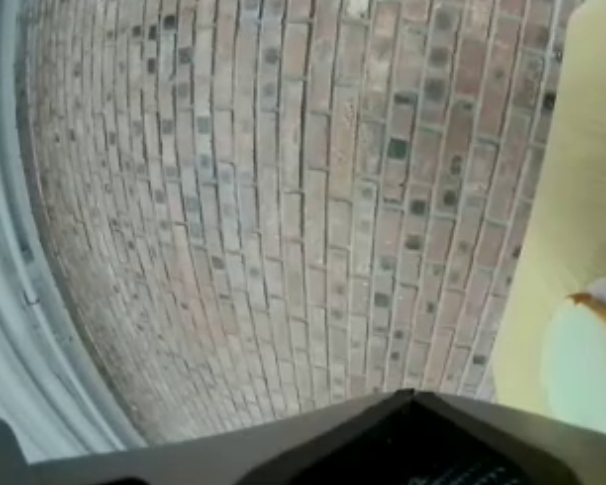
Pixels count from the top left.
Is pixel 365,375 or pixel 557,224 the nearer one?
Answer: The closer one is pixel 557,224.
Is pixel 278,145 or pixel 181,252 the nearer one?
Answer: The closer one is pixel 278,145.
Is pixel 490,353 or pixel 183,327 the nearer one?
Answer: The closer one is pixel 490,353.
